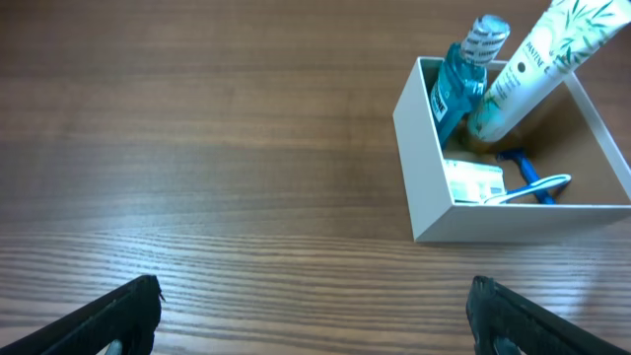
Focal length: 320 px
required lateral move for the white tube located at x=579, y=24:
right
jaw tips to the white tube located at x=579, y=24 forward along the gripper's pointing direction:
23.3 cm
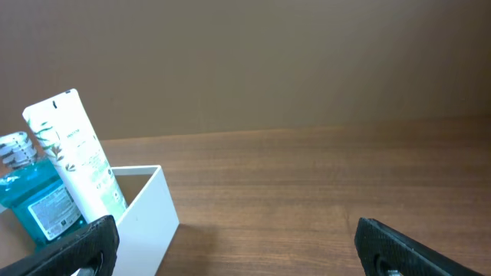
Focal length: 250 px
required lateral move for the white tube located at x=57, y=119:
left
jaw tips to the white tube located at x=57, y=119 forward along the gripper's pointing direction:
16.4 cm
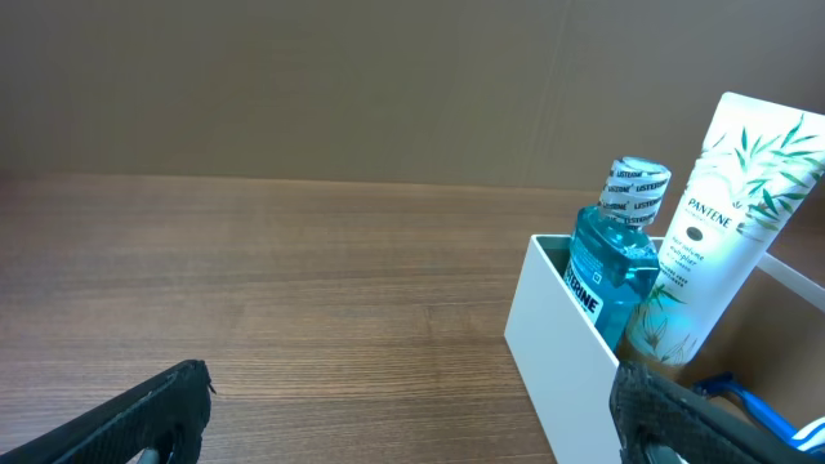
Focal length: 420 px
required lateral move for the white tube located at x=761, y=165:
right
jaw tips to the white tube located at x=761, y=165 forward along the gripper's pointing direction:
16.5 cm
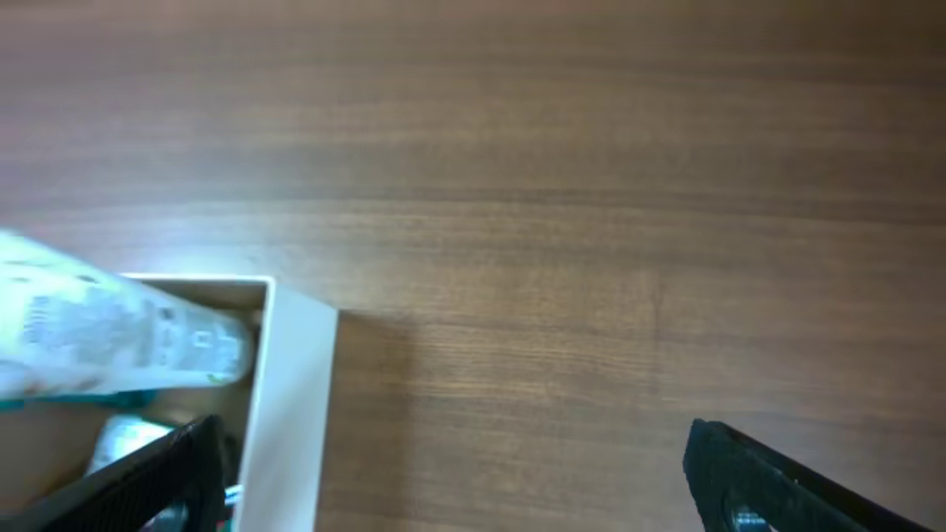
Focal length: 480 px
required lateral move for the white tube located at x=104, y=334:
left
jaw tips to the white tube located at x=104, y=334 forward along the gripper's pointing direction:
12.0 cm
